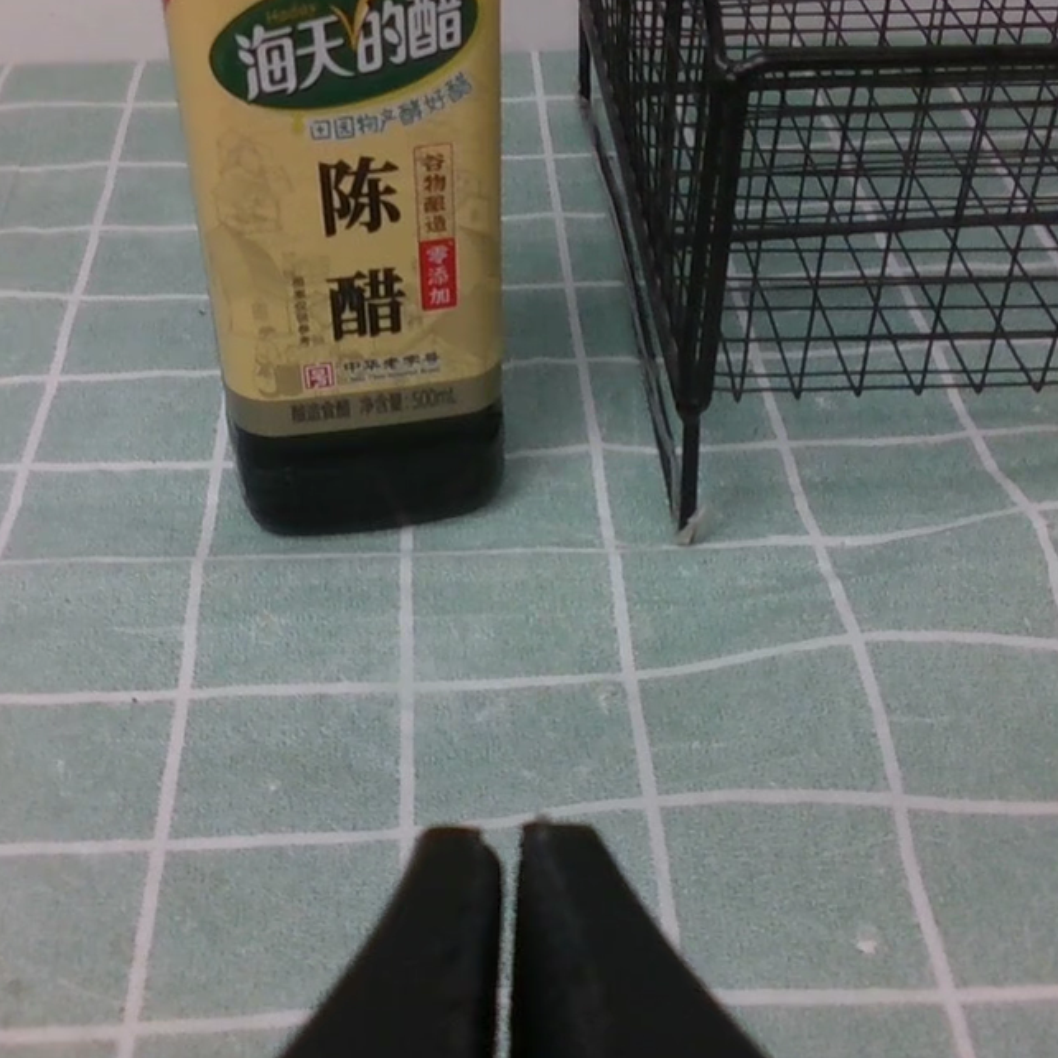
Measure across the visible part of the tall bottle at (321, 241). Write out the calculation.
Physical size ≈ 6.4 cm
Edges: (203, 243), (499, 240)
Apparent size = √((499 − 203)² + (243 − 240)²) = 296 px
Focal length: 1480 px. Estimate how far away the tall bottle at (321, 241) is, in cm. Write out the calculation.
Distance = focal length × physical size ÷ apparent size = 1480 × 6.4 ÷ 296 = 32.0 cm
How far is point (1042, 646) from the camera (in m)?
0.333
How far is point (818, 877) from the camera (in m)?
0.285
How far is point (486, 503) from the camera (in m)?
0.371
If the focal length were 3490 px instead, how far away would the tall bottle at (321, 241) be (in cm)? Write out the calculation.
Distance = focal length × physical size ÷ apparent size = 3490 × 6.4 ÷ 296 = 75.5 cm
